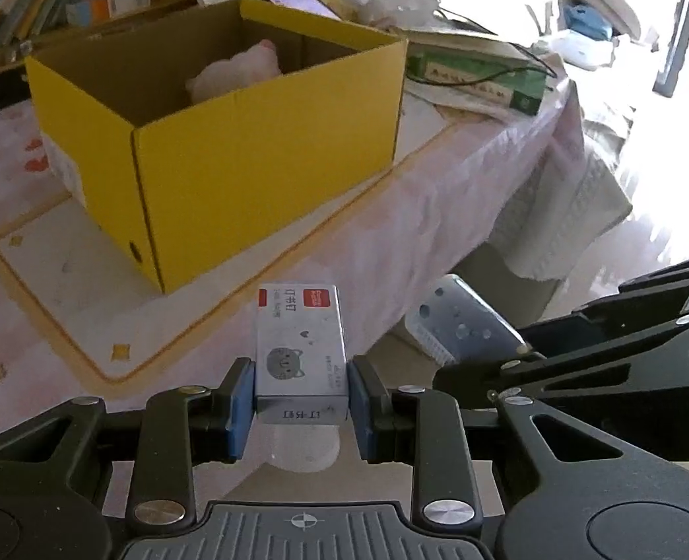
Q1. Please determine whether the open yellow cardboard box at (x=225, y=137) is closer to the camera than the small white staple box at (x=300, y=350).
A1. no

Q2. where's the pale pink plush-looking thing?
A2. inside the yellow box

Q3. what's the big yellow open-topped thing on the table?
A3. a cardboard box

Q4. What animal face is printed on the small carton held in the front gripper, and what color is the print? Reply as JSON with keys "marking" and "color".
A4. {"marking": "cartoon cat-like face", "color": "grey"}

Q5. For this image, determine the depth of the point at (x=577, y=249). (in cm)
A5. 95.3 cm

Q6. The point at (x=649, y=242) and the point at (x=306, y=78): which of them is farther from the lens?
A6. the point at (x=649, y=242)

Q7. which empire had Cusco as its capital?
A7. Cusco was the capital of the Inca Empire.

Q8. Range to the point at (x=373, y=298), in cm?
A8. 41.5 cm

